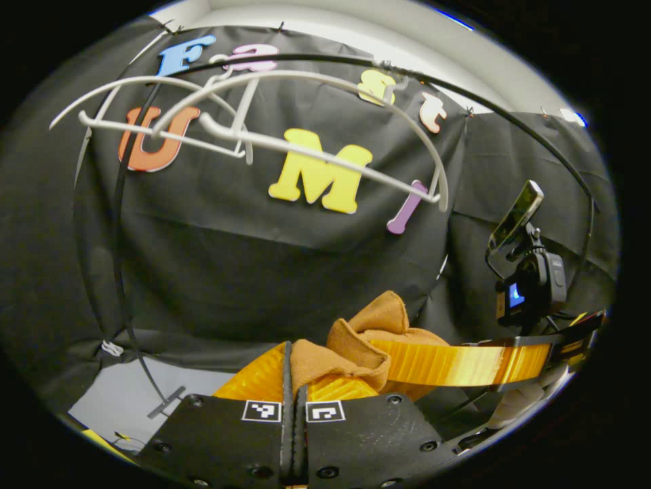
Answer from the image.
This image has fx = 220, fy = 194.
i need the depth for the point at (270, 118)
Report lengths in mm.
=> roughly 604 mm
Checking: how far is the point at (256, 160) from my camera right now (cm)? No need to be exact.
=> roughly 62 cm
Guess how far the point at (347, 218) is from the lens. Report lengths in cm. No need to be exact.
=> roughly 77 cm
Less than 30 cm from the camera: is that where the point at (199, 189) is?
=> no
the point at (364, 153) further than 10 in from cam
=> yes
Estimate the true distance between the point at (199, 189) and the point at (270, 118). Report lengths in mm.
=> roughly 363 mm
